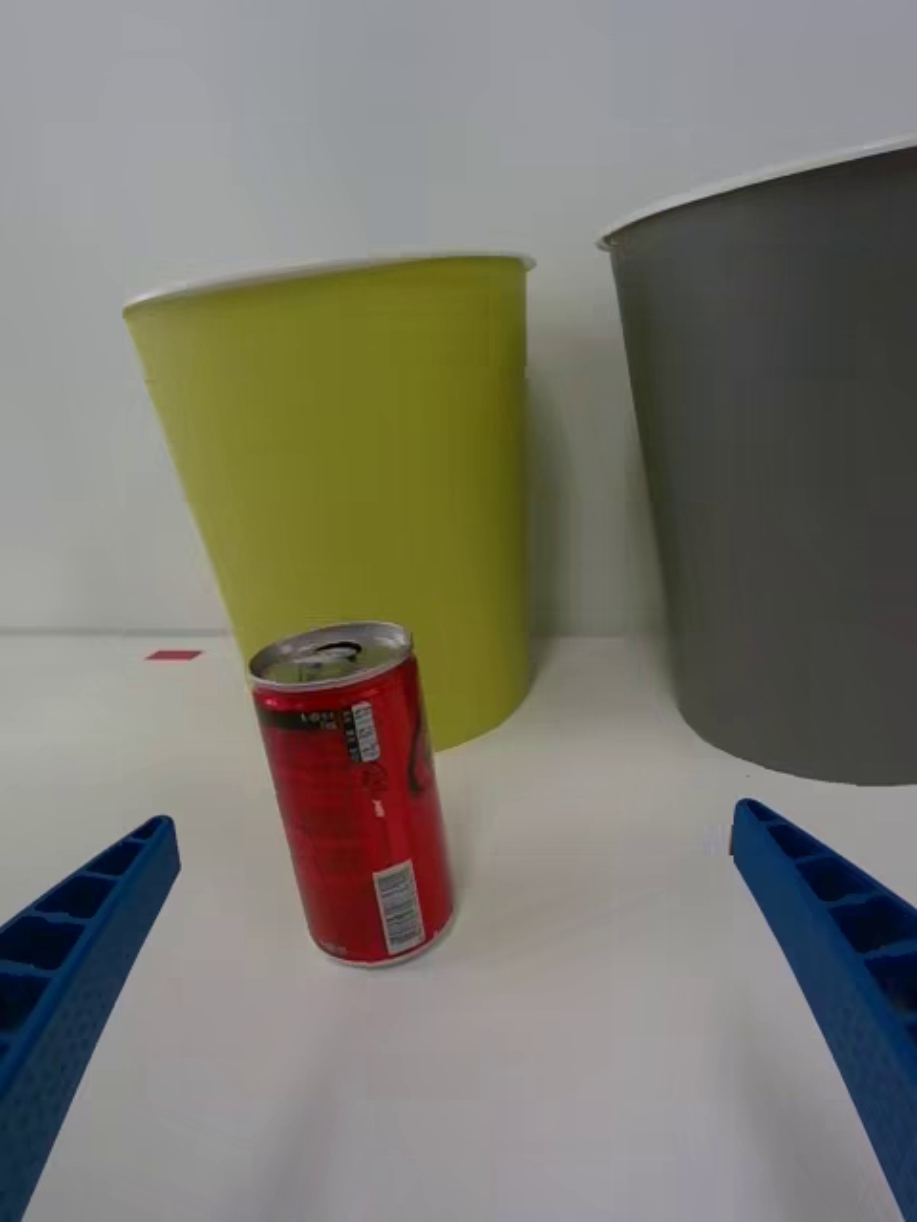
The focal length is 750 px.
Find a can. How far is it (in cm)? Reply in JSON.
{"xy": [344, 736], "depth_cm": 21.4}
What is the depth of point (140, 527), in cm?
60.8
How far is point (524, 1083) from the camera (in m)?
0.20
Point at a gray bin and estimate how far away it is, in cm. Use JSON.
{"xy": [774, 367], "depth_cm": 25.9}
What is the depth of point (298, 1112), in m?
0.20
